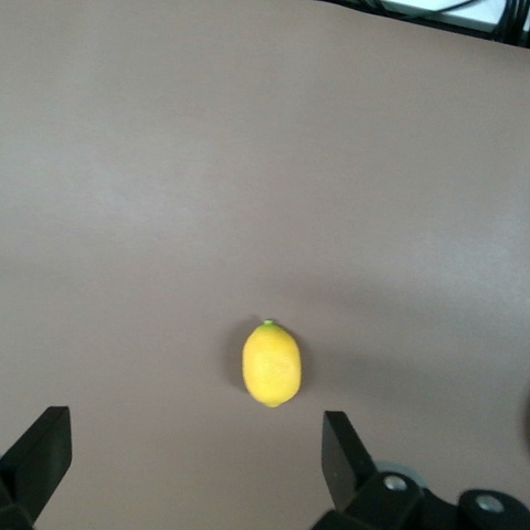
**Question:** What is the depth gap between the gripper fingertips and the lemon, along the approach direction only?
**Answer:** Roughly 28.0cm.

**Question:** In this wrist-cam shot, is the lemon on the left or the right side of the fingers?
**Answer:** Right.

